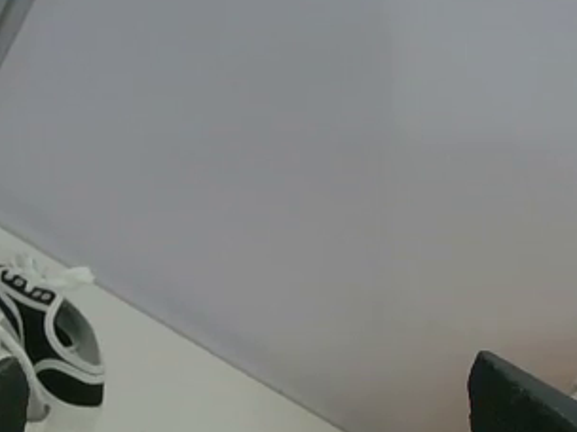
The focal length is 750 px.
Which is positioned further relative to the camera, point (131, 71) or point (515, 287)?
point (515, 287)

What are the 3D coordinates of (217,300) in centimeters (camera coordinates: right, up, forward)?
(-9.3, -11.0, 95.9)

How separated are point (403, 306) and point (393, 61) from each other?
30.8cm

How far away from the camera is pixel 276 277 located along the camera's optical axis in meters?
0.946

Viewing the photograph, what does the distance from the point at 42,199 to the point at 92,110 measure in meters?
0.134

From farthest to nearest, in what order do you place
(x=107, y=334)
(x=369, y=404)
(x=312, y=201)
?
(x=369, y=404)
(x=312, y=201)
(x=107, y=334)

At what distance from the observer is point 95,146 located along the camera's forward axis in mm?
891

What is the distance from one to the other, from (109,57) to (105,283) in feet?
0.941

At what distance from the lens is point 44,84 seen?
0.865m

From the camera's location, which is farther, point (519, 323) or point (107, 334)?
point (519, 323)

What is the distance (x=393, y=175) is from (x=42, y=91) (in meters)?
0.424

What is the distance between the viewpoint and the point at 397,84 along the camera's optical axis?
33.84 inches

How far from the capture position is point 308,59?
85.1 centimetres

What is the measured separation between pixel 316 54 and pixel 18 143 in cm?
37.1

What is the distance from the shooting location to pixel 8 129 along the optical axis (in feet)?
2.905

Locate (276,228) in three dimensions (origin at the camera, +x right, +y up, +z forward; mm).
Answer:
(-16, -16, 923)

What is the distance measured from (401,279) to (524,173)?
19.4 centimetres

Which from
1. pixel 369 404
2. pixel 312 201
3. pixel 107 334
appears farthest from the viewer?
pixel 369 404

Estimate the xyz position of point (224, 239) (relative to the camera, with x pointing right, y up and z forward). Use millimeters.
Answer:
(-80, -31, 929)

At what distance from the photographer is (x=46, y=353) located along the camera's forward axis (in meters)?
0.658

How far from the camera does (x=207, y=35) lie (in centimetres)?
84.4

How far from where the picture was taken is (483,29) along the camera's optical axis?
2.747ft

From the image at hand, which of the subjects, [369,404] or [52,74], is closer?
[52,74]
